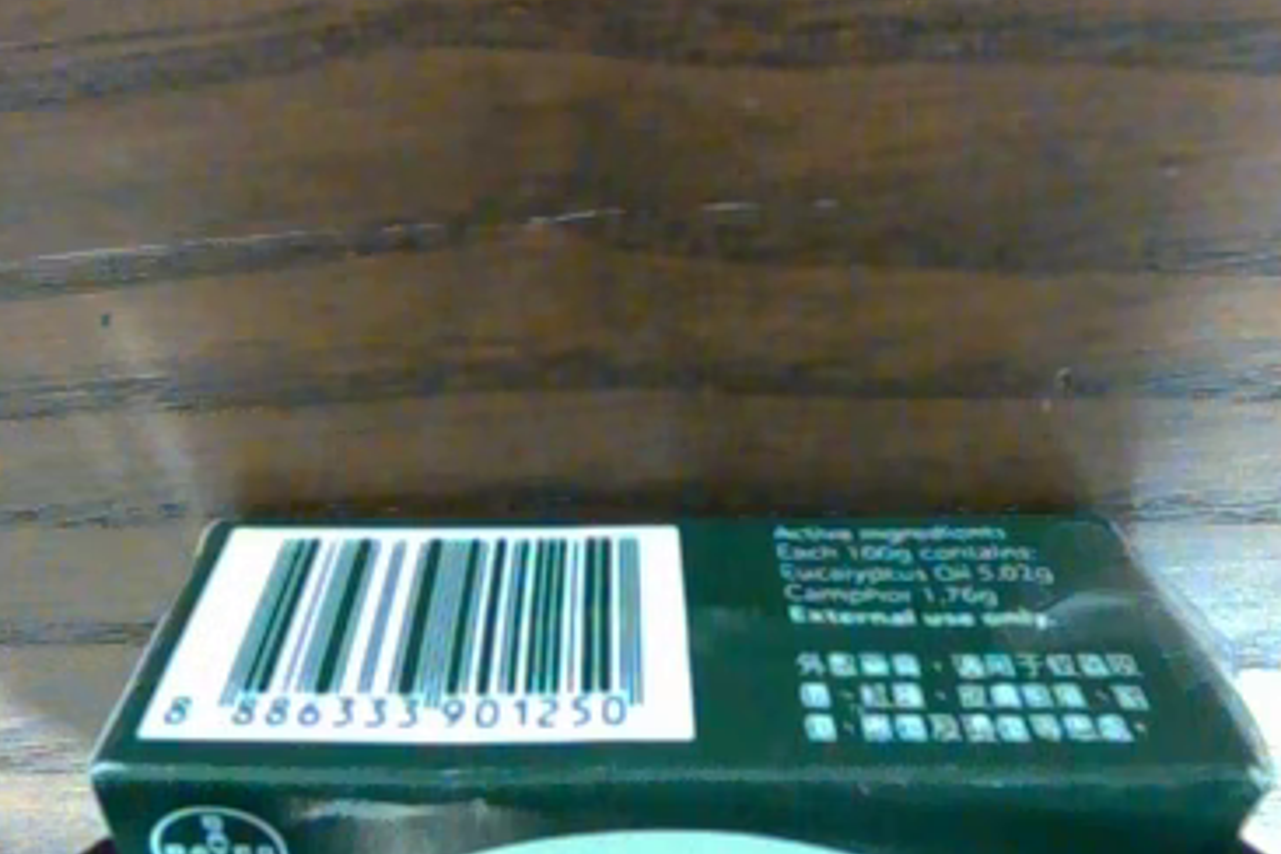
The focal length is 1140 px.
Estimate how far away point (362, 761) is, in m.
0.06
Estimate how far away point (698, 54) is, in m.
0.07
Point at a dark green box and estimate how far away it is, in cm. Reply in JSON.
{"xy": [708, 775], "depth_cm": 6.0}
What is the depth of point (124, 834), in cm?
6.2
